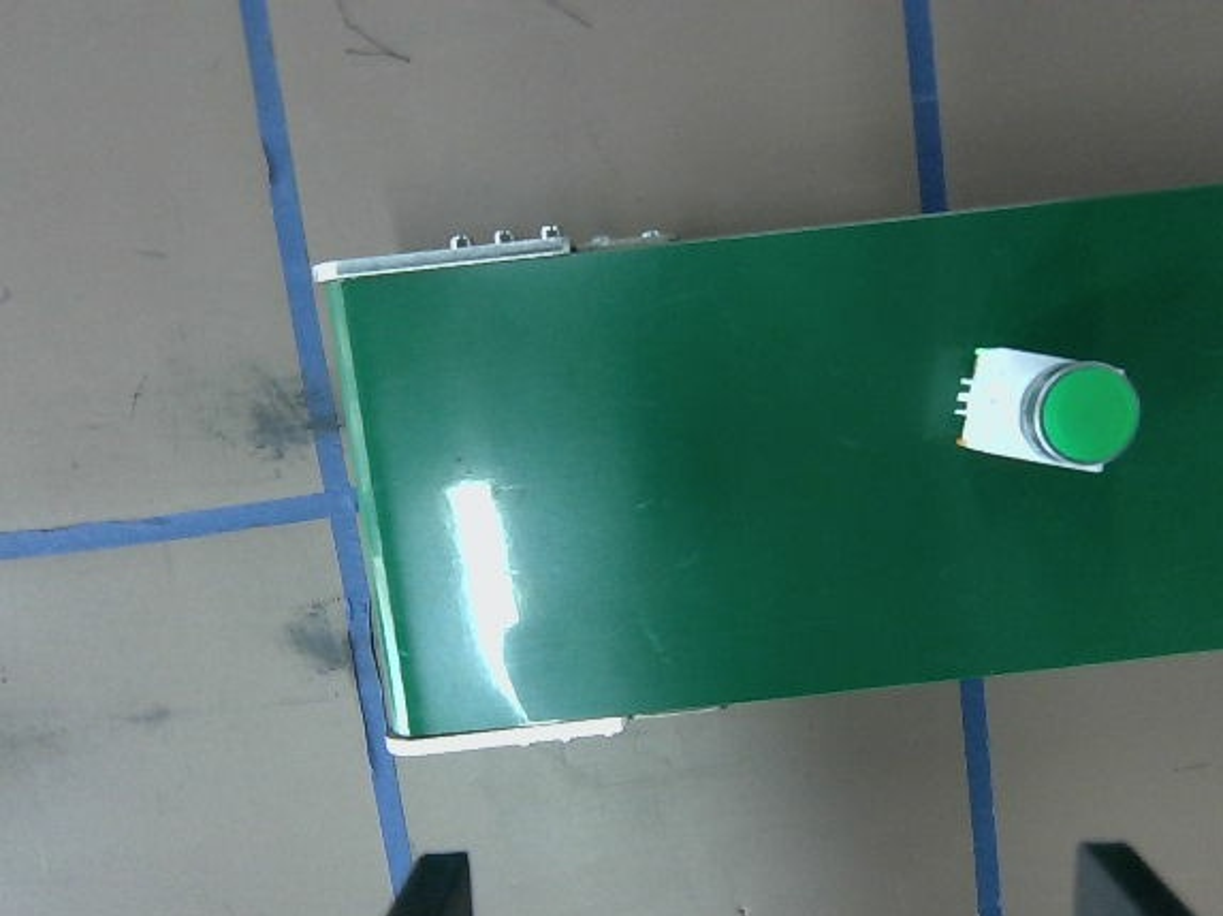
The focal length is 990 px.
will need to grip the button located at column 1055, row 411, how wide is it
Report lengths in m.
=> 0.03
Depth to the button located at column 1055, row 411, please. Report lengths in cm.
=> 27
